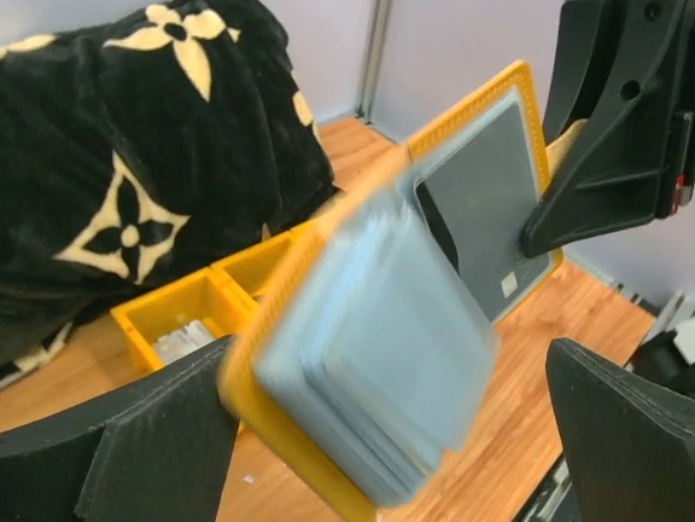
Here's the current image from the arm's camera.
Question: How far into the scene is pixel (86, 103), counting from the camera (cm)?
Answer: 55.3 centimetres.

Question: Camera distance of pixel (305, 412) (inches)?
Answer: 5.3 inches.

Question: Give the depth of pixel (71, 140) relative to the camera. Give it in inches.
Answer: 21.2 inches.

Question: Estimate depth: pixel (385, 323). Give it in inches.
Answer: 6.2 inches.

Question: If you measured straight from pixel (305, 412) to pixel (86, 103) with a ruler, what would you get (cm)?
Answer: 52.5 centimetres.

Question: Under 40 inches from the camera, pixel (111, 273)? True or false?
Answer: True.

